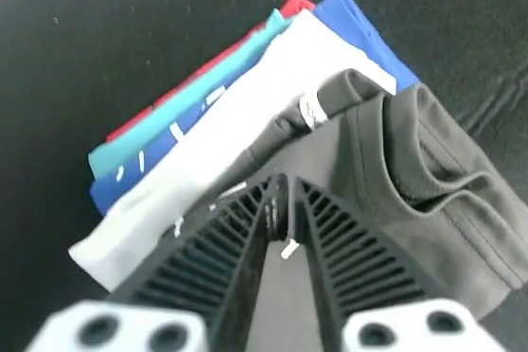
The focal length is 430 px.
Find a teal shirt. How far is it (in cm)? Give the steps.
Location: (106, 158)
Endpoints: (92, 168), (285, 19)
Apparent size = sqrt((285 - 92)^2 + (168 - 19)^2) = 244 px
Actual size ≈ 14.8 cm
Depth = focal length * actual size / apparent size = 430 * 14.8 / 244 = 26.1 cm
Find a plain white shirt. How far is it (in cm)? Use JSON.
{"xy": [308, 54], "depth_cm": 21.0}
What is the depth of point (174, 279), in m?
0.09
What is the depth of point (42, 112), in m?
0.31
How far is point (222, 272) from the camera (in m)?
0.09
